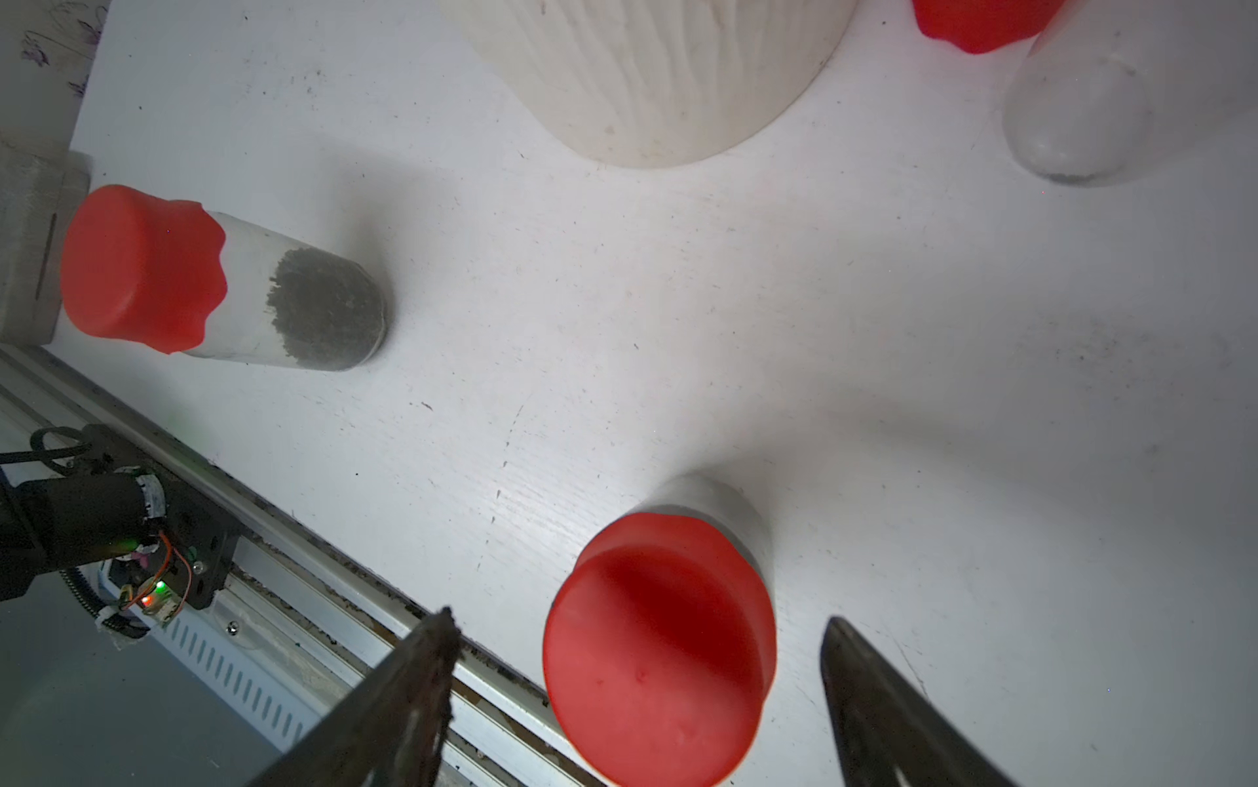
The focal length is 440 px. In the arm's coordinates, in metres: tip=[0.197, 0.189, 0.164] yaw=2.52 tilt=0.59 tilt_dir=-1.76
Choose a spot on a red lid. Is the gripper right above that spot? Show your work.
Red lid: at (141, 271)
Spot straight below the gripper: (649, 619)
Error right in the image ≈ -0.229 m
Error up in the image ≈ 0.102 m
Image right, in the arm's axes = (cos(yaw), sin(yaw)) = (cos(2.52), sin(2.52)) = (-0.813, 0.582)
Image up, in the arm's axes = (-sin(yaw), cos(yaw)) = (-0.582, -0.813)
Move = error right * image right + error up * image up = -0.229 * (-0.813, 0.582) + 0.102 * (-0.582, -0.813) = (0.127, -0.216) m
Goal = tip + move = (0.197, 0.189) + (0.127, -0.216) = (0.324, -0.027) m
Length of the move = sqrt(0.127^2 + (-0.216)^2) = 0.251 m
Lined up (within 0.02 m)? 0.251 >= 0.02, so no
